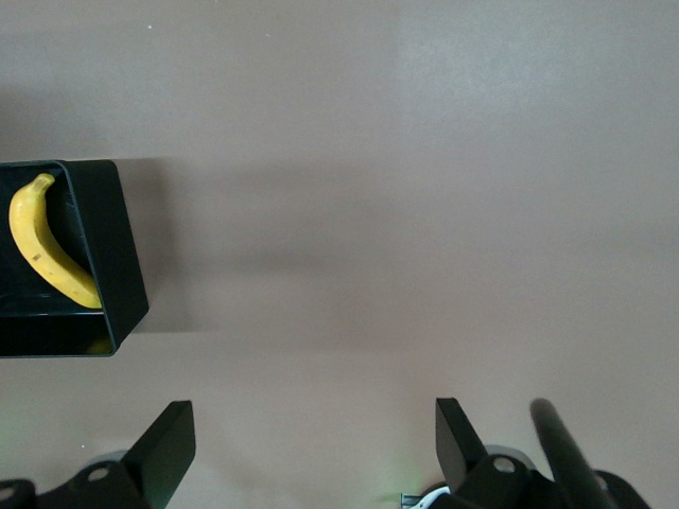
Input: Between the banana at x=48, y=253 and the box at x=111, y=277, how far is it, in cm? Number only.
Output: 11.4
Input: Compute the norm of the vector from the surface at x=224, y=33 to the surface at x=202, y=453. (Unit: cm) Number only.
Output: 63.6
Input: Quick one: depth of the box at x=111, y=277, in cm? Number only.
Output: 50.0
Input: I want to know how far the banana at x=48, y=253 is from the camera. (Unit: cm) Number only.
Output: 53.5
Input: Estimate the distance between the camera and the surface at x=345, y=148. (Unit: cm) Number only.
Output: 50.4
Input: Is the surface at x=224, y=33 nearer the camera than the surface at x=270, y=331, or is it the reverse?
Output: surface at x=224, y=33
